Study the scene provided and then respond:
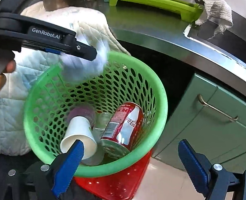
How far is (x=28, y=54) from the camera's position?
215 millimetres

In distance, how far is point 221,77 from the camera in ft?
0.671

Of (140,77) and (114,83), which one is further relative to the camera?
(114,83)

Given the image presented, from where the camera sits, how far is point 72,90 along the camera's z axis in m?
0.343

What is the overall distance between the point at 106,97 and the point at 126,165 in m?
0.266

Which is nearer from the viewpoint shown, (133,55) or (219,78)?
(219,78)

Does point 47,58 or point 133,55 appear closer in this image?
point 47,58

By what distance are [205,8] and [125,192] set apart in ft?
1.839

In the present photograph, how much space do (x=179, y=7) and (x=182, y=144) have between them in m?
0.413

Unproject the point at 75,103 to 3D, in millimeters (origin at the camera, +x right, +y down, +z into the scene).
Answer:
(-140, 8, 364)

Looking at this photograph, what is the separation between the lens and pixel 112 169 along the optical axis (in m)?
0.143

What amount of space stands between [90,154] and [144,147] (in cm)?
13.5

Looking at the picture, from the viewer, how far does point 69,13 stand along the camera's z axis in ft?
1.090

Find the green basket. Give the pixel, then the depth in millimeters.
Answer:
(158, 97), 219 millimeters

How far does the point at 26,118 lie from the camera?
18.4 cm

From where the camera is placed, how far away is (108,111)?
43.2 centimetres

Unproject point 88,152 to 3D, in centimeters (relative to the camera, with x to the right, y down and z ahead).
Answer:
(-7.0, 10.3, 24.1)

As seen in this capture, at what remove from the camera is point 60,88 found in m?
0.301
